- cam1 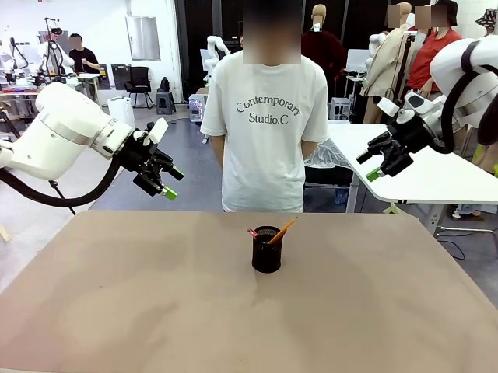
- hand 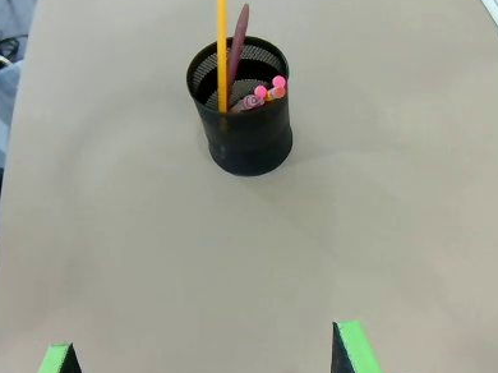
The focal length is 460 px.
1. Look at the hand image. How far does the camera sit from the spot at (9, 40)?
2.021 meters
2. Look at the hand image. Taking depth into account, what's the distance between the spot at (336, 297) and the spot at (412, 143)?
0.168 meters
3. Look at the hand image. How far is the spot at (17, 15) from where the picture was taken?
2.124 meters
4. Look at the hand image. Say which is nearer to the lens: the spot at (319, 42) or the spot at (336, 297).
the spot at (336, 297)
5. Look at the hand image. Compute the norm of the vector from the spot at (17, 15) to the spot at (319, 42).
2.203 meters
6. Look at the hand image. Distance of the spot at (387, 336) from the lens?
0.356 meters
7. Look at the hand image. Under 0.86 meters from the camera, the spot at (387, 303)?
yes
